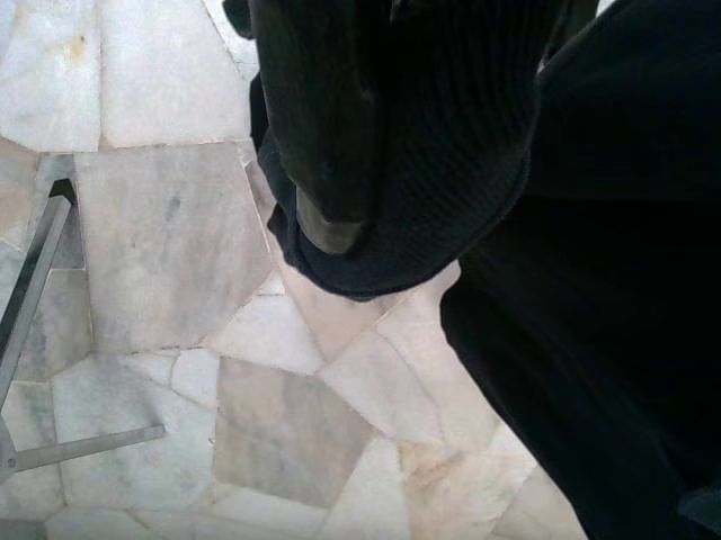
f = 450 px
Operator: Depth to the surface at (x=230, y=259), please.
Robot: ~704 millimeters
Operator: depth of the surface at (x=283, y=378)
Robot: ~782 millimeters
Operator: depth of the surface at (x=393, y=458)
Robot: ~848 millimeters
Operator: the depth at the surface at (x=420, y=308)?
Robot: ~750 millimeters
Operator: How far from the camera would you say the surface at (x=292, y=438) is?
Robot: ~826 millimeters
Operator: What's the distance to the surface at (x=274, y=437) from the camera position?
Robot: ~824 millimeters
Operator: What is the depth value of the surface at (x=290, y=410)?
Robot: ~805 millimeters
